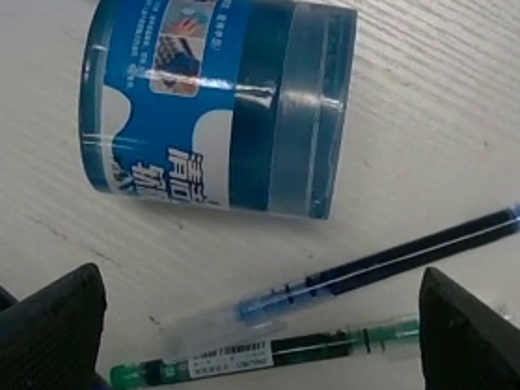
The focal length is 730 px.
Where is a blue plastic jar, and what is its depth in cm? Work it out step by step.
Pixel: (220, 97)
Edge pixels: (81, 81), (345, 116)
Size in the image = √((345 - 81)² + (116 - 81)²) = 266 px
Actual size ≈ 7.0 cm
Distance from the camera = focal length · actual size / size in the image = 730 · 7.0 / 266 = 19.2 cm
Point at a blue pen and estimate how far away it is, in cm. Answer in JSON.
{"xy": [392, 256], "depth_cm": 25.5}
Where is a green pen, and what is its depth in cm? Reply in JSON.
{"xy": [271, 351], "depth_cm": 25.7}
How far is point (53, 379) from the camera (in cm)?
11.9
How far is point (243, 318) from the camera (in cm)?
25.9
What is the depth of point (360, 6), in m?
0.248
